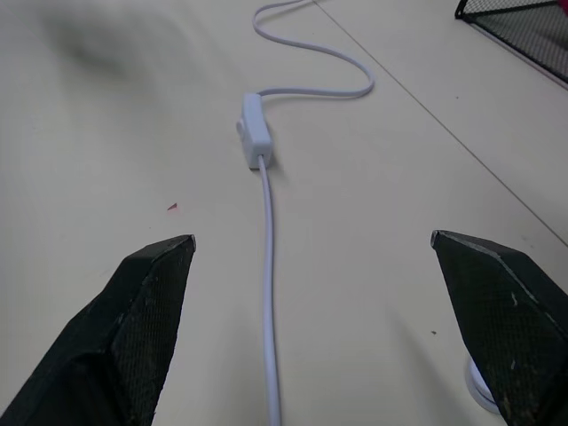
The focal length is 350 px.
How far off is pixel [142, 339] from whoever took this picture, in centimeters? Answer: It's about 6.7 cm away.
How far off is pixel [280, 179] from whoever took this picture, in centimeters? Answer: It's about 24.3 cm away.
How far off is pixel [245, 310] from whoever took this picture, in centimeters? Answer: It's about 18.0 cm away.
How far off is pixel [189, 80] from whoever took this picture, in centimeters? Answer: It's about 30.4 cm away.
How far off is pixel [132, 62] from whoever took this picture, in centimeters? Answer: It's about 31.3 cm away.
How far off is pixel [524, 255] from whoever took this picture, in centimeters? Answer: It's about 7.5 cm away.
